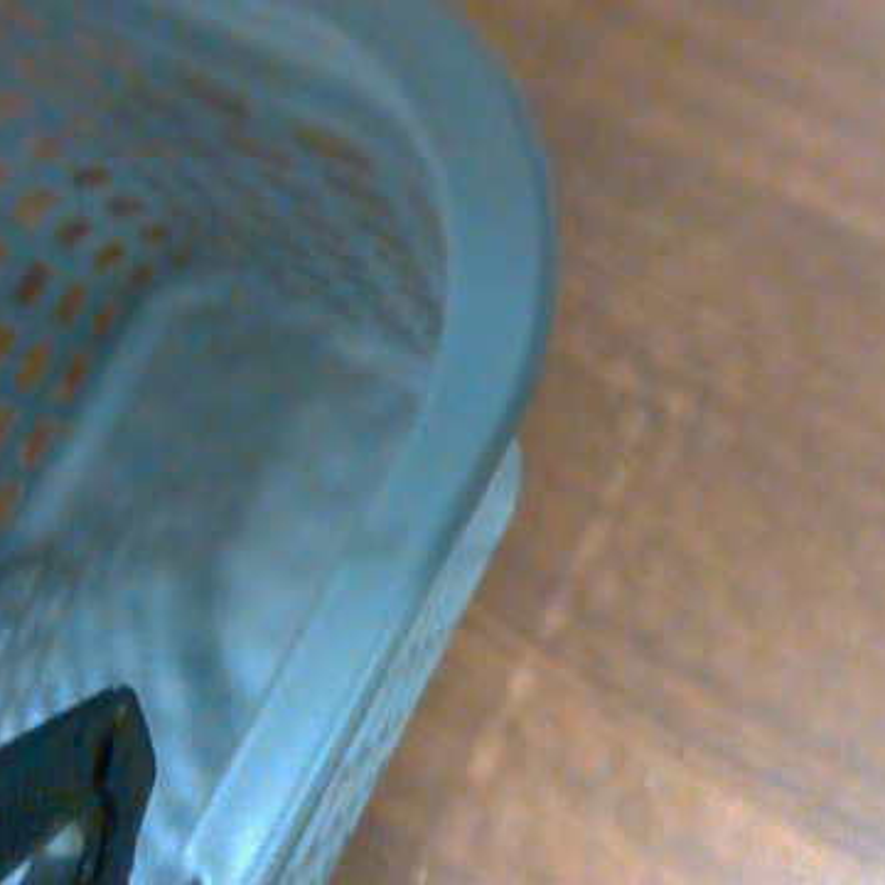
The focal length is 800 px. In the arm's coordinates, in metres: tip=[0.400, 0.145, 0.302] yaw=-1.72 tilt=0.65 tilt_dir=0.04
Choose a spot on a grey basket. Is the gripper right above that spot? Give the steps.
Grey basket: at (161, 259)
Going straight down, the gripper lands at: (635, 622)
Offset right in the image ≈ -0.252 m
Offset up in the image ≈ 0.189 m
Image right, in the arm's axes = (cos(yaw), sin(yaw)) = (cos(-1.72), sin(-1.72)) = (-0.149, -0.989)
Image up, in the arm's axes = (-sin(yaw), cos(yaw)) = (0.989, -0.149)
Move = offset right × image right + offset up × image up = -0.252 × (-0.149, -0.989) + 0.189 × (0.989, -0.149) = (0.224, 0.221) m
New position = tip + move = (0.400, 0.145) + (0.224, 0.221) = (0.624, 0.366) m
Distance to move = √(0.224² + 0.221²) = 0.315 m
Lined up (within 0.02 m)? 0.315 ≥ 0.02, so no
